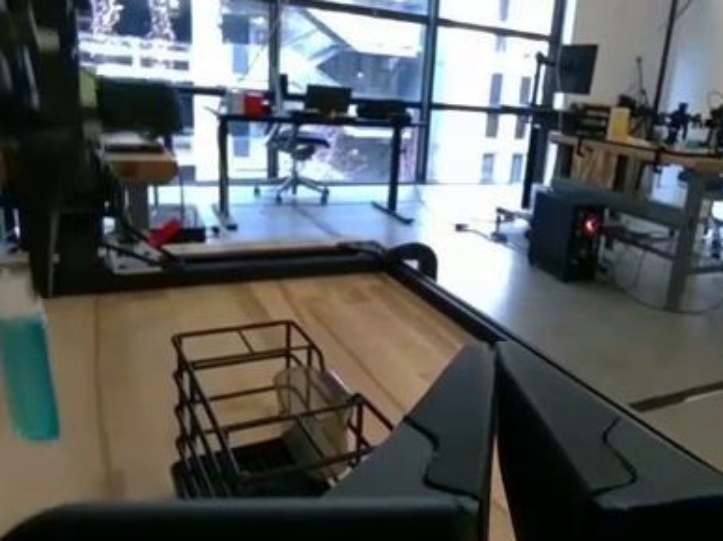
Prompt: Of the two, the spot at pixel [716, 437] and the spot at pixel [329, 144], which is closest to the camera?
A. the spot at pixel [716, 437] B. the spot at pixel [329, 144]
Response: A. the spot at pixel [716, 437]

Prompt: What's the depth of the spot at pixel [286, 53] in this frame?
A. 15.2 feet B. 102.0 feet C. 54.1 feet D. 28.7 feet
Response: A. 15.2 feet

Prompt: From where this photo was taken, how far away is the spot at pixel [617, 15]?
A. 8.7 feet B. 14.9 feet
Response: B. 14.9 feet

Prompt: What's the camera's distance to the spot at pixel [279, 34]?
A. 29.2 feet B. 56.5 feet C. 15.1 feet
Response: C. 15.1 feet

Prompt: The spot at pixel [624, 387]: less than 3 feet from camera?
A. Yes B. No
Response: B. No

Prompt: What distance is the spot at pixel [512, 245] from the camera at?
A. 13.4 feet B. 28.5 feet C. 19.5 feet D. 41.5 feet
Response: A. 13.4 feet

